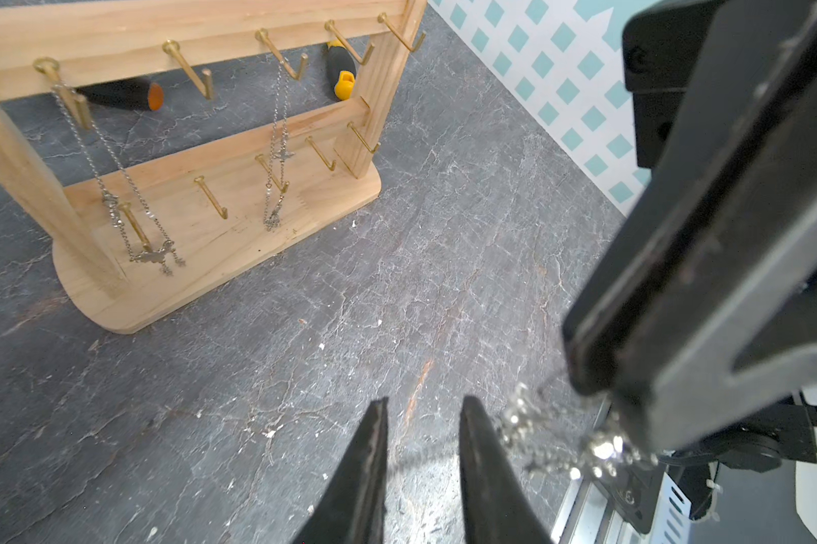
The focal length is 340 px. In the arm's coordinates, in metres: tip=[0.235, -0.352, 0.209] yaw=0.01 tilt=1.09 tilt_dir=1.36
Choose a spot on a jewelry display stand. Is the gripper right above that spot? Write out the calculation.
Jewelry display stand: at (98, 42)
Where the gripper would land: (423, 422)
Offset right in the picture ≈ -0.125 m
Offset up in the picture ≈ 0.113 m
Picture right, in the arm's axes = (cos(yaw), sin(yaw)) = (cos(0.01), sin(0.01)) = (1.000, 0.010)
Picture up, in the arm's axes = (-sin(yaw), cos(yaw)) = (-0.010, 1.000)
Move = offset right × picture right + offset up × picture up = -0.125 × (1.000, 0.010) + 0.113 × (-0.010, 1.000) = (-0.126, 0.112) m
New position = tip + move = (0.235, -0.352) + (-0.126, 0.112) = (0.109, -0.240) m
Distance to move = √((-0.126)² + 0.112²) = 0.169 m
Lined up (within 0.02 m)? 0.169 ≥ 0.02, so no
